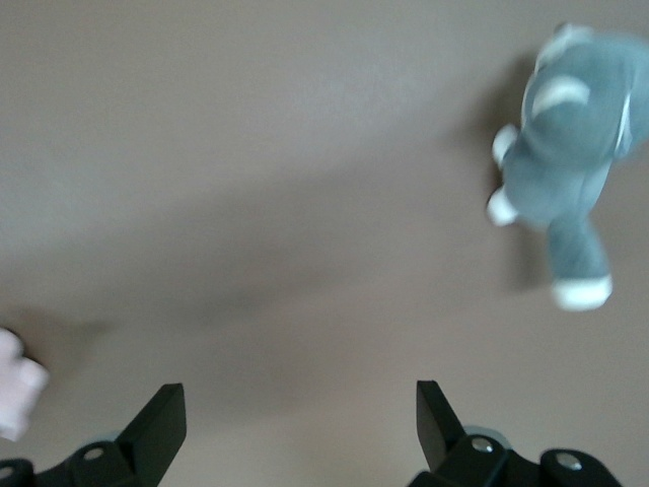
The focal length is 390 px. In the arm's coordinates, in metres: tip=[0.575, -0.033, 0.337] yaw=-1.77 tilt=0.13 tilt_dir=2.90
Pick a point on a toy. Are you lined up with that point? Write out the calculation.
Toy: at (584, 117)
Going straight down, the gripper lands at: (316, 226)
Gap right in the image ≈ 0.225 m
Gap up in the image ≈ 0.119 m
Image right, in the arm's axes = (cos(yaw), sin(yaw)) = (cos(-1.77), sin(-1.77)) = (-0.198, -0.980)
Image up, in the arm's axes = (-sin(yaw), cos(yaw)) = (0.980, -0.198)
Move = gap right × image right + gap up × image up = 0.225 × (-0.198, -0.980) + 0.119 × (0.980, -0.198) = (0.072, -0.244) m
Target = tip + move = (0.575, -0.033) + (0.072, -0.244) = (0.647, -0.277) m
Distance to move = √(0.072² + (-0.244)²) = 0.254 m
Lined up (within 0.02 m)? 0.254 ≥ 0.02, so no
